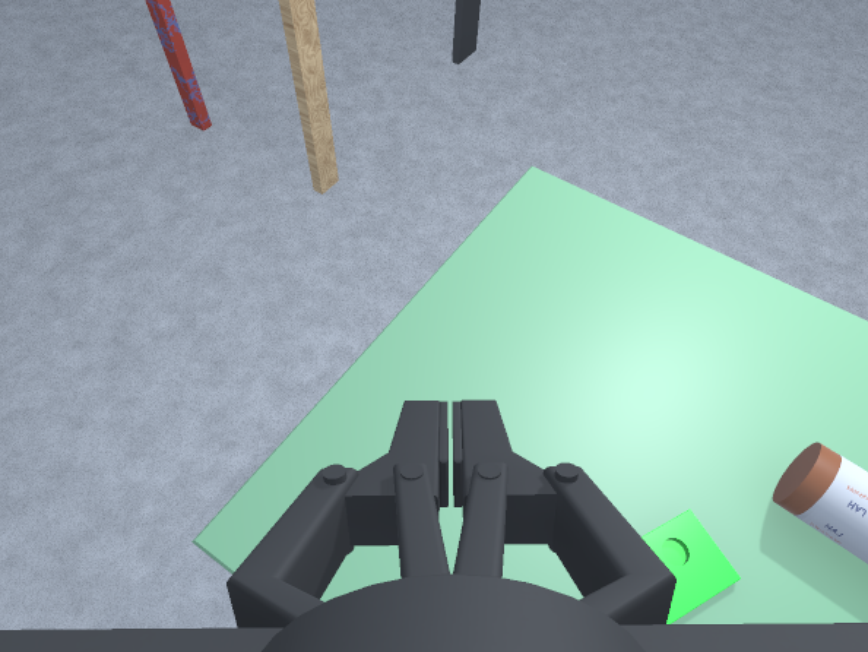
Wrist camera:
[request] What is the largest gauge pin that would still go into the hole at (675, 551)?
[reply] About 0.02 meters
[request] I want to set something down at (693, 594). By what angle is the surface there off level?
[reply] About 0°
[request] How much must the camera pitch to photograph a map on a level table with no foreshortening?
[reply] About 35°
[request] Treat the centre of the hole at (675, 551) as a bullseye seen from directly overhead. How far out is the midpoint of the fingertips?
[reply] About 0.18 meters
